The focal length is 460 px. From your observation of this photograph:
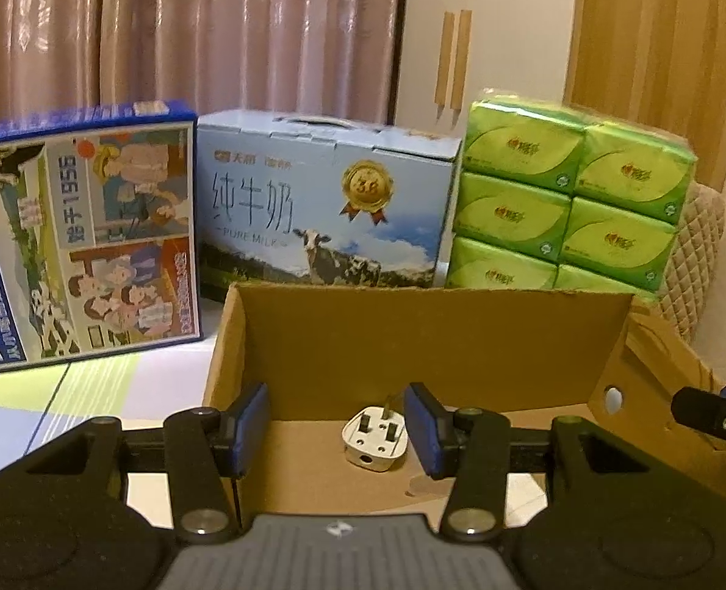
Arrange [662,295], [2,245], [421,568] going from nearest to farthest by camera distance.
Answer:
[421,568]
[2,245]
[662,295]

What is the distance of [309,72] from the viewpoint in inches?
45.88

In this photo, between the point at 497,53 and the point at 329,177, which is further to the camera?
the point at 497,53

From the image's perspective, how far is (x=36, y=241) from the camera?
301 millimetres

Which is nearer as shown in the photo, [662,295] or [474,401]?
[474,401]

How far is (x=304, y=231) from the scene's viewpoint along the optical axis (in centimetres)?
42.6

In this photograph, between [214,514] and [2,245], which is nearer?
[214,514]

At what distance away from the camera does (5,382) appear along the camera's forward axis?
1.073 feet

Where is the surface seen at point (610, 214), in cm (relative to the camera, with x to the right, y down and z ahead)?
(27.0, -8.5, 43.7)

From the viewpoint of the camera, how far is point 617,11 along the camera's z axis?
49.8 cm

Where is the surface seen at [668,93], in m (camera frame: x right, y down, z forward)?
(0.523, -0.332, 0.585)

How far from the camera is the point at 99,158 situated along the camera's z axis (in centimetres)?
29.9

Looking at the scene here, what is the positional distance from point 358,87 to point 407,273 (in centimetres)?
104.5

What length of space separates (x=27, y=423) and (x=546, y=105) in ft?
1.984

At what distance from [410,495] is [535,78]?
0.627 meters

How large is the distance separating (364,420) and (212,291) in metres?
0.253

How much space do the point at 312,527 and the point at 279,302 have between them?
0.801ft

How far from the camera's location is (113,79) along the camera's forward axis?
38.83 inches

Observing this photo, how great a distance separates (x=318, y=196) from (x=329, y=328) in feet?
0.479

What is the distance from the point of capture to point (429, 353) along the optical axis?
33.9cm

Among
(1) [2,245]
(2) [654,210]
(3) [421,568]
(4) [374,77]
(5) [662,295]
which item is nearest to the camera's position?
(3) [421,568]

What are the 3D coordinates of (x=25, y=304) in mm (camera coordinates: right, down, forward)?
(-294, 11, 319)

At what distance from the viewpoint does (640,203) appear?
418 millimetres
